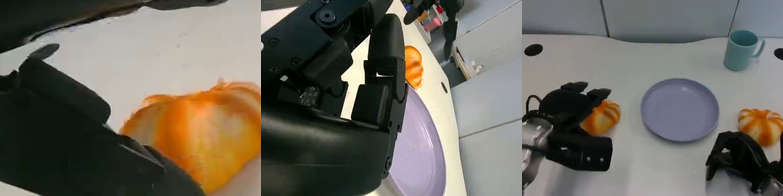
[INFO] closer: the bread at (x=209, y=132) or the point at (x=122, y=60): bread at (x=209, y=132)
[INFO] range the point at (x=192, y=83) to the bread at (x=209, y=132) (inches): 5
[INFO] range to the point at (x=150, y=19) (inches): 20
